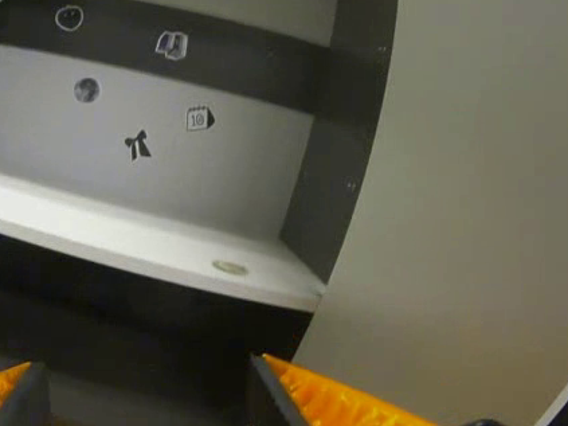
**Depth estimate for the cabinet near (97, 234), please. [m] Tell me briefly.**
The cabinet near (97, 234) is at a depth of 0.370 m.

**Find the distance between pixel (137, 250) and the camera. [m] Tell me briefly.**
In this image, the depth of pixel (137, 250) is roughly 0.368 m.

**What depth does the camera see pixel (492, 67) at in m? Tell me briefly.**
Pixel (492, 67) is at a depth of 0.236 m.

